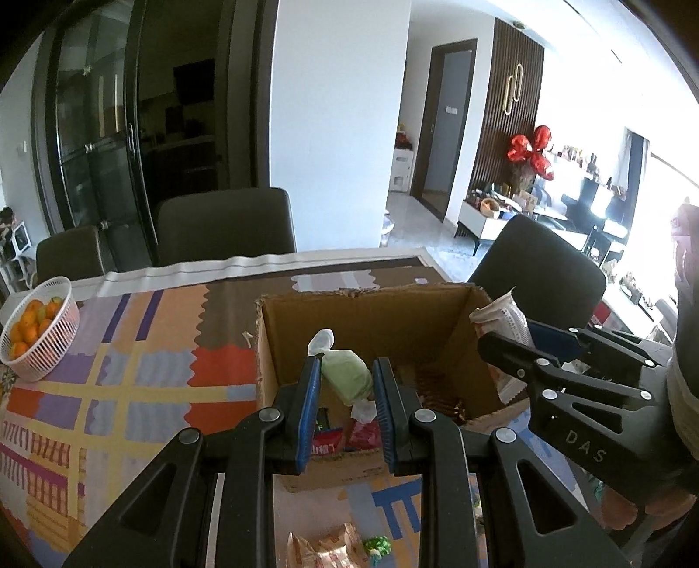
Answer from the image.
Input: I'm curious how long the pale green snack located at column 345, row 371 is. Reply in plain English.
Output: I make the pale green snack located at column 345, row 371 about 3 centimeters.
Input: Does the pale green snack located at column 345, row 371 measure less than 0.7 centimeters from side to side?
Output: no
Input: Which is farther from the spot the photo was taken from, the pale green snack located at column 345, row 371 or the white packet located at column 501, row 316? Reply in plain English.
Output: The more distant is the white packet.
